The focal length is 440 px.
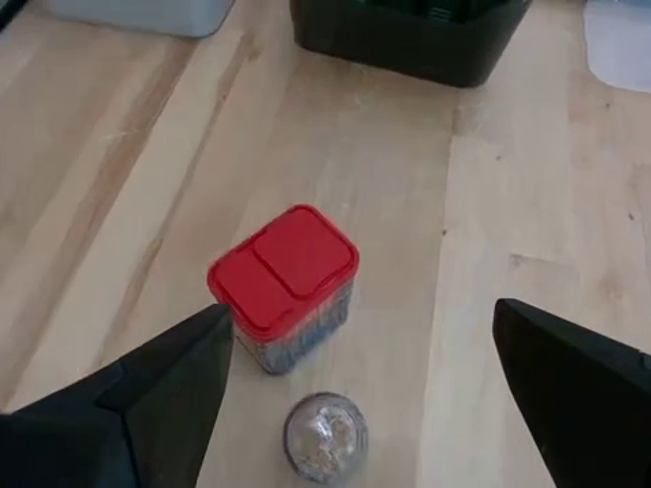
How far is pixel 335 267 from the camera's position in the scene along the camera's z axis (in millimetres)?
204

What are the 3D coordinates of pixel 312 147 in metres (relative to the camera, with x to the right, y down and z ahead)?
(-0.010, -0.075, 0.341)

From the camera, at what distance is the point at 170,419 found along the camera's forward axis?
0.235ft

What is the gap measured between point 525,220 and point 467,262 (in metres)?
0.058

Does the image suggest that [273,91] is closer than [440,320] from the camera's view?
No

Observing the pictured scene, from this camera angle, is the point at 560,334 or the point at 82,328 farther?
the point at 82,328

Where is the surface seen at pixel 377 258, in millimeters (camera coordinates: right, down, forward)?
(35, 10, 297)

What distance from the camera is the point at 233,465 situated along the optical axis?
0.772ft

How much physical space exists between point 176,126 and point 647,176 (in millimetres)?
367

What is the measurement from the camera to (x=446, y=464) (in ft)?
0.783

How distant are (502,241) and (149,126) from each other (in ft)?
0.924

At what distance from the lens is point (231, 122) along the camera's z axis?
0.351 m

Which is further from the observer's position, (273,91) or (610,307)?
(273,91)

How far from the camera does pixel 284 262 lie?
204mm

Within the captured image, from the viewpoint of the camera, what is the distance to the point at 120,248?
295mm

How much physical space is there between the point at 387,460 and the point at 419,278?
0.112 meters

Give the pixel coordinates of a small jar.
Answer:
[326,437]

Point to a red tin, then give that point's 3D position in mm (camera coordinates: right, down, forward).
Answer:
(284,286), at (-19, 19, 199)

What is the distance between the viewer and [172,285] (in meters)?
0.284
